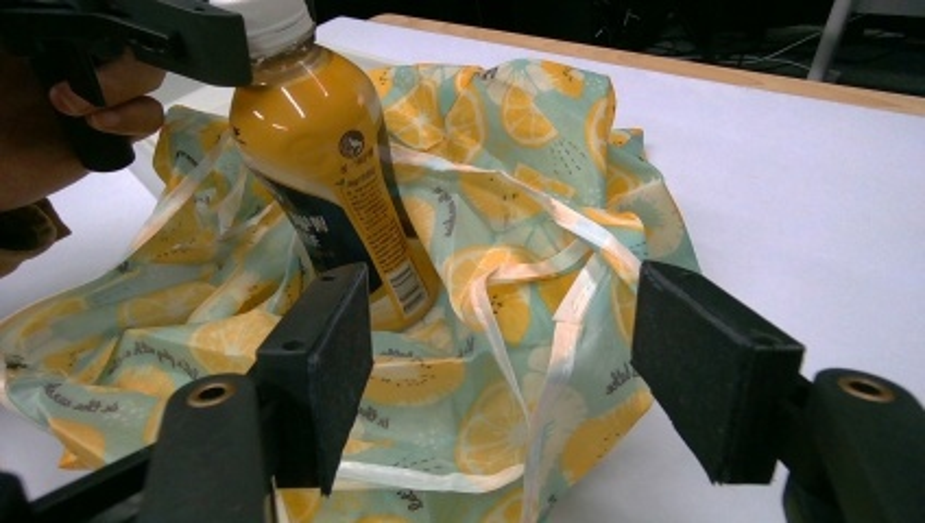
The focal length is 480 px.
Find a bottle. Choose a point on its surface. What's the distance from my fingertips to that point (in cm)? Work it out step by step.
Where the fingertips would meet: at (499, 289), depth ≈ 11.2 cm
Bottle: at (306, 120), depth ≈ 17.1 cm
Ahead = object depth − fingertip depth = 17.1 − 11.2 = 5.9 cm
Right of the fingertips ≈ -6.5 cm
Down from the fingertips ≈ -5.7 cm
Straight-line distance = √(ahead² + right² + down²) = √(5.9² + (-6.5)² + (-5.7)²) = 10.5 cm
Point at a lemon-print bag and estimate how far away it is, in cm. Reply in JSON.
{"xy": [511, 323], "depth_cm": 15.6}
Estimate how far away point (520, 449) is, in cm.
14.4
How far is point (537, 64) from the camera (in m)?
0.21
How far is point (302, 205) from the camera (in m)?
0.19
